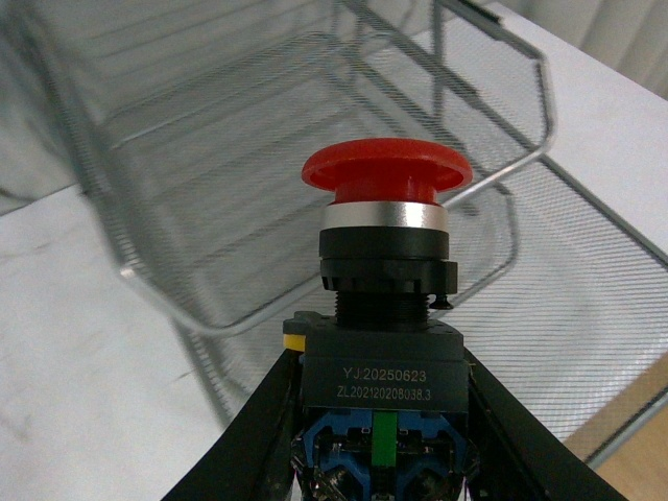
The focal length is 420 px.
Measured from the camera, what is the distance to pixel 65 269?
1.323 feet

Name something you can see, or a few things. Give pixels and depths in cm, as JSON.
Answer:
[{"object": "button", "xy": [385, 177], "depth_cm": 8.1}]

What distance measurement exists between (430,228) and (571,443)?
0.26m

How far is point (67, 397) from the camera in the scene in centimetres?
33.7

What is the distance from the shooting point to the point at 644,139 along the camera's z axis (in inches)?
18.44

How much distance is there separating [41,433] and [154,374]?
9.2cm

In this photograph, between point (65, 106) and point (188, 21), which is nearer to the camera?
point (65, 106)

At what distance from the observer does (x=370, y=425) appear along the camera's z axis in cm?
7.7

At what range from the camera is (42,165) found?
1.350 ft

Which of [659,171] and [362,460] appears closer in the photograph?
[362,460]

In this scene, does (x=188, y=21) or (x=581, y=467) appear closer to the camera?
(x=581, y=467)

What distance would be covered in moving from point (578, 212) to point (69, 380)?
1.343ft

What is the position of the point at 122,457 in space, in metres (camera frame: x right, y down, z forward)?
(-0.159, 0.151, 0.310)

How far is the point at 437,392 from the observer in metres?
0.07

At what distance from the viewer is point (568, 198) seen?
0.900ft

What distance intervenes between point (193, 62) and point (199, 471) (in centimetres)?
42.8

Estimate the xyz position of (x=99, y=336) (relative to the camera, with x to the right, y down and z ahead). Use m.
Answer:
(-0.206, 0.070, 0.364)

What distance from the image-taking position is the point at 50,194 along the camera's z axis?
44.5 cm
